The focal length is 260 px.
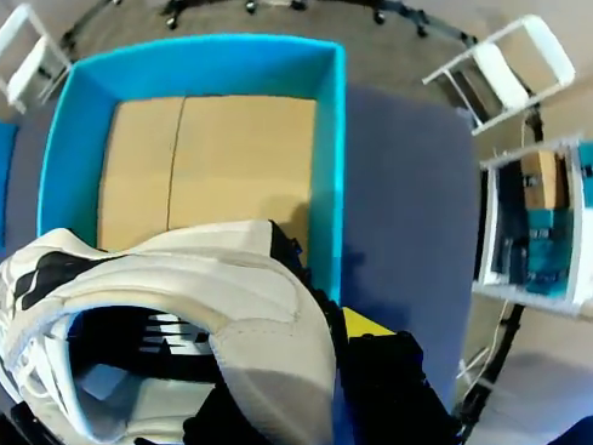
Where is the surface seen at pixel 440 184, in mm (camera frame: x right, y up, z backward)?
(249, 65, -390)

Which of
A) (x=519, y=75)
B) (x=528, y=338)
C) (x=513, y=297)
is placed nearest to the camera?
(x=513, y=297)

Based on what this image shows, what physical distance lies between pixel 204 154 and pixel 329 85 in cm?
20.1

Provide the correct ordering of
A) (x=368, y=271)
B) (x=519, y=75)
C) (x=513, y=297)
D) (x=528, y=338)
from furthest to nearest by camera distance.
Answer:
(x=519, y=75) > (x=528, y=338) > (x=513, y=297) > (x=368, y=271)

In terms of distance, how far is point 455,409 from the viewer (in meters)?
1.222

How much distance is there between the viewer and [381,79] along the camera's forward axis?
47.68 inches

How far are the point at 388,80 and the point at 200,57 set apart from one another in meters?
1.299

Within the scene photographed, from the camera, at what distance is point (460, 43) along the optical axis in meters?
1.295

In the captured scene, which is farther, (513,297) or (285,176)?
(513,297)

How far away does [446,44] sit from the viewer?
50.32 inches

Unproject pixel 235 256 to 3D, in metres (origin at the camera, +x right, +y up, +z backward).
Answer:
(-0.025, -0.014, -0.103)

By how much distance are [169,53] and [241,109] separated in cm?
14.7

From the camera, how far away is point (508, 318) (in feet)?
4.105

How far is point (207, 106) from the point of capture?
350 millimetres

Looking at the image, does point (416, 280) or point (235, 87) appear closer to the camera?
point (235, 87)

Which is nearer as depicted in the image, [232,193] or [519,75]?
[232,193]

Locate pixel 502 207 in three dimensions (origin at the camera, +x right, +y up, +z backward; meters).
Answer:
(1.106, 0.072, -1.050)

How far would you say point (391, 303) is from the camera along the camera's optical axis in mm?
377

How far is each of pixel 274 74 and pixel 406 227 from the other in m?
0.304

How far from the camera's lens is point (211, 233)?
122 mm

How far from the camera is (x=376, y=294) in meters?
0.375

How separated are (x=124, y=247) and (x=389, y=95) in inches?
20.03

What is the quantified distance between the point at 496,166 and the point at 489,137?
13.83 inches
